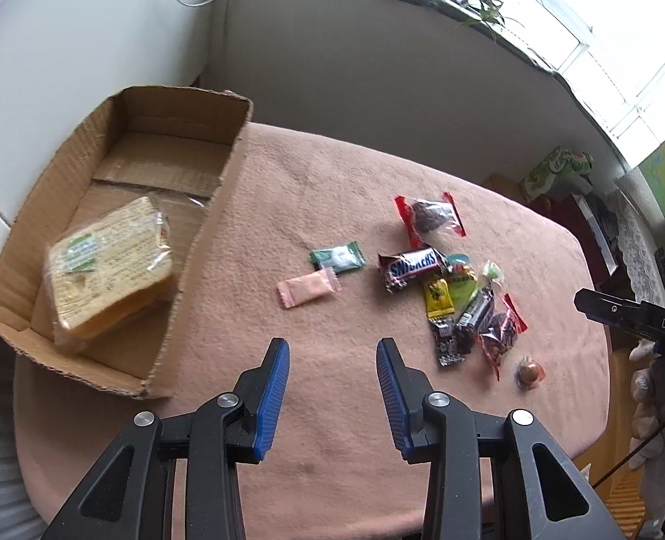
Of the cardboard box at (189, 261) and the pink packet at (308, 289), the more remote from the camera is the pink packet.
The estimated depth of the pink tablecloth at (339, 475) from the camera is 6.8 inches.
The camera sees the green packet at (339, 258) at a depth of 9.7 inches.
